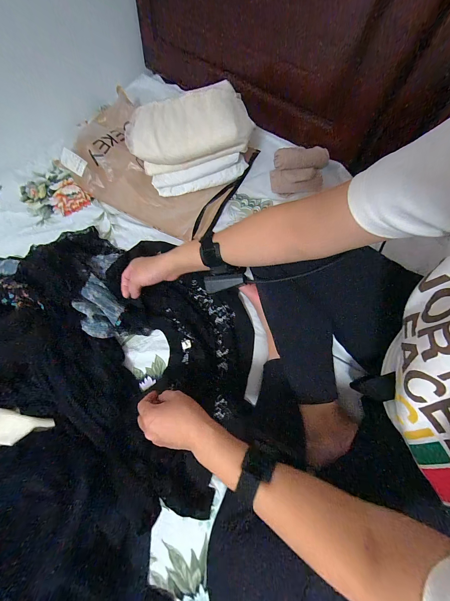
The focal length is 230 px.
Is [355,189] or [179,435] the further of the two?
[179,435]

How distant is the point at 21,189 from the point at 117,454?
0.71 metres

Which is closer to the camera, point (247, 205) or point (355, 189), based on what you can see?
point (355, 189)

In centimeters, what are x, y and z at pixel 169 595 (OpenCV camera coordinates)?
(-8.9, 47.0, 37.4)

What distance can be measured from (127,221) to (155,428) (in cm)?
48.8

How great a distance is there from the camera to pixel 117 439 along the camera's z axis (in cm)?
40.7

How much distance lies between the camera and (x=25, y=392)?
0.41m

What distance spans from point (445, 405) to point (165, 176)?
2.102ft

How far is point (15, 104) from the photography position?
2.089ft

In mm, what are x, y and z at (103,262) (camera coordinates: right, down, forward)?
(-279, -86, 537)

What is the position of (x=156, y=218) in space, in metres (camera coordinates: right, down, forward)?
(-0.164, -0.195, 0.560)

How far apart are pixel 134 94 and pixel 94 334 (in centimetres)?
74.5

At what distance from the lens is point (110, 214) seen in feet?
1.99

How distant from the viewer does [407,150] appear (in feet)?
0.69

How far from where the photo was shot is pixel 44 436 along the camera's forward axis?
0.40 m

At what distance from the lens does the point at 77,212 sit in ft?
2.02

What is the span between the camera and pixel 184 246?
0.38m

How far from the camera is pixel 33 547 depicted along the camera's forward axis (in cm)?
32.3

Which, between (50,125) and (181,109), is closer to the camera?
(181,109)

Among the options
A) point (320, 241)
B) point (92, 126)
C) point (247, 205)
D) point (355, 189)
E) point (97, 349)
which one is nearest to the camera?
point (355, 189)

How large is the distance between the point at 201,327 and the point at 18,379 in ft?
1.10

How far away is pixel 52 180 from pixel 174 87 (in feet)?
1.52

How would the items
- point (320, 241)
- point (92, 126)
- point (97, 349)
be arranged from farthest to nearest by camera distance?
point (92, 126) > point (97, 349) > point (320, 241)
